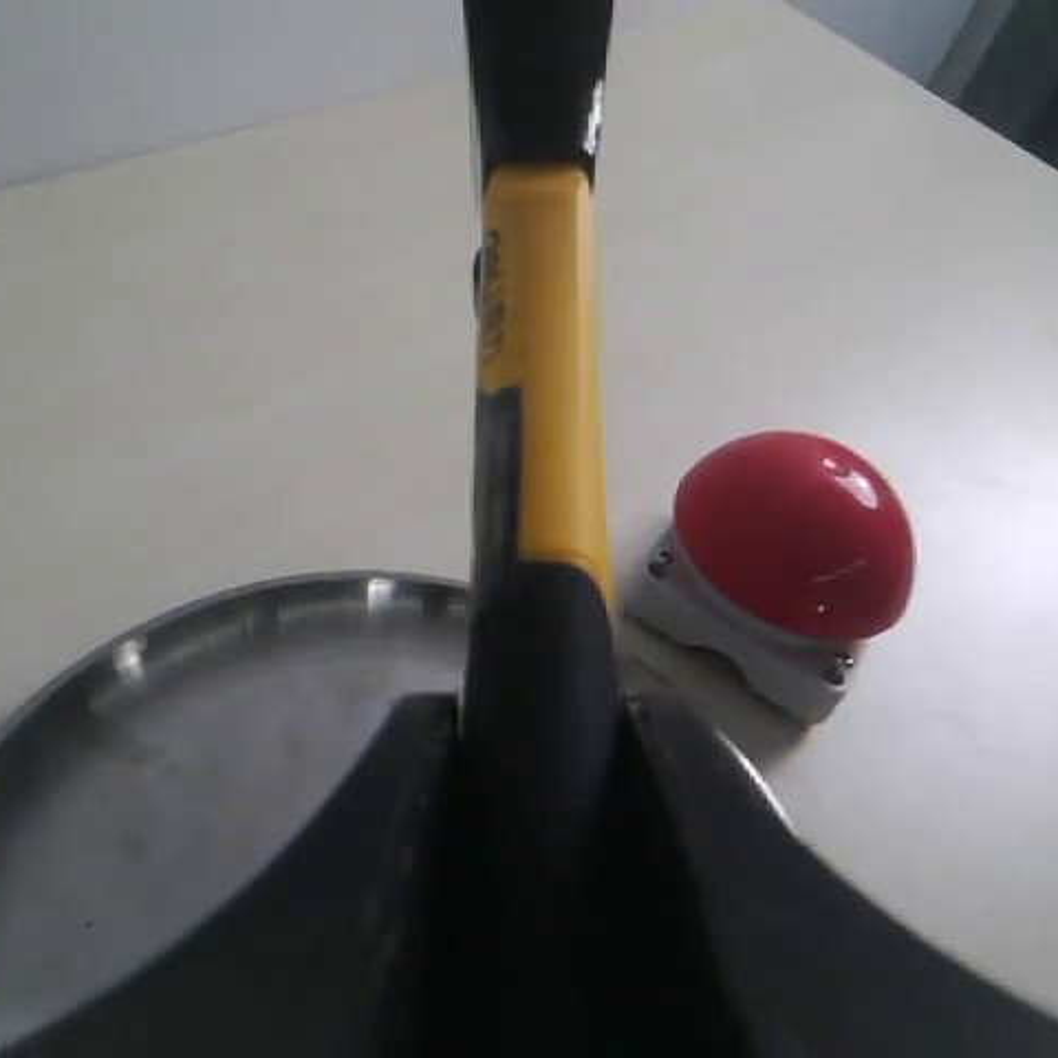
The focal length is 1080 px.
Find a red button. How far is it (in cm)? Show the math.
Pixel: (796, 530)
Edge pixels: (679, 535), (911, 535)
Size in the image = 911 - 679 = 232 px
True size ~ 7.9 cm
Depth = focal length * true size / size in the image = 1080 * 7.9 / 232 = 36.8 cm
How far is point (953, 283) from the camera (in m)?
0.645
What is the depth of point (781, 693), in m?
0.386
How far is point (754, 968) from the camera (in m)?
0.064
